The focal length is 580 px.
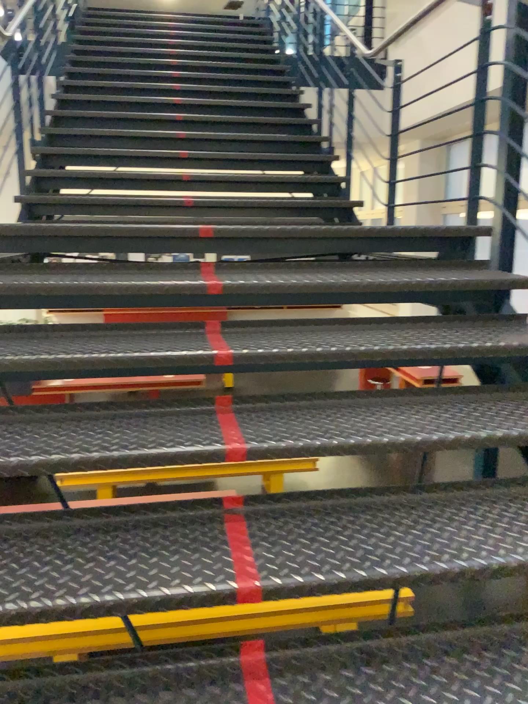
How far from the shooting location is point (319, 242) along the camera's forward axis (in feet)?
7.77

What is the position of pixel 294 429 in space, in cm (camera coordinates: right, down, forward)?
(8, 22, 152)

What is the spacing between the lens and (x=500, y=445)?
1.57 metres

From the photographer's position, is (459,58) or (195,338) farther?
(459,58)

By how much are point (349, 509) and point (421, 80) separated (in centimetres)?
241

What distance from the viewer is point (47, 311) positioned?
1822mm

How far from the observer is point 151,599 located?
43.7 inches

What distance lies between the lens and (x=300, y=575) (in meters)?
1.17

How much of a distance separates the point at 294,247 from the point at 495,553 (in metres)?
1.40

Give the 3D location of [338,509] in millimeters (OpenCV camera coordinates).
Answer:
(185, 405, 1437)

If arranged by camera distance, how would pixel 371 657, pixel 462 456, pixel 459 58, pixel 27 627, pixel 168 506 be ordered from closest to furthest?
pixel 27 627, pixel 371 657, pixel 168 506, pixel 462 456, pixel 459 58

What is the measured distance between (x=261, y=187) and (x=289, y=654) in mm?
3307

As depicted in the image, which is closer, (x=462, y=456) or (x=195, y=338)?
(x=462, y=456)

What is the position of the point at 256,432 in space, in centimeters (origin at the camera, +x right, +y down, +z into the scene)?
(-2, 23, 150)

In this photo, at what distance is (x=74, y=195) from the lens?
143 inches

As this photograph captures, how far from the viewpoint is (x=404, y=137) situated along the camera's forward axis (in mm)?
3225

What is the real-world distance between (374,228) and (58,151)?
2739 mm

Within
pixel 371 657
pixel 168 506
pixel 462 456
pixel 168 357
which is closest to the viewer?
pixel 371 657

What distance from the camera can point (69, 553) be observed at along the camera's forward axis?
124 cm

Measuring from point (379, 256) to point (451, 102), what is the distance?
915 mm

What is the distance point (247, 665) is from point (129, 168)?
357 centimetres

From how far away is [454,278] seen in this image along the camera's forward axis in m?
2.21

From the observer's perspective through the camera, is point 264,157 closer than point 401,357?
No
